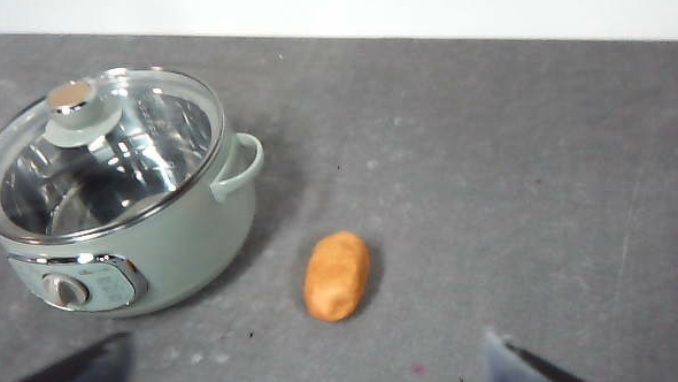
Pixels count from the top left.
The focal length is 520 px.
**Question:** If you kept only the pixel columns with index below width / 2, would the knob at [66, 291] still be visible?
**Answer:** Yes

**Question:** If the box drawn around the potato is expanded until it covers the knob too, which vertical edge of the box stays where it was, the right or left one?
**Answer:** Right

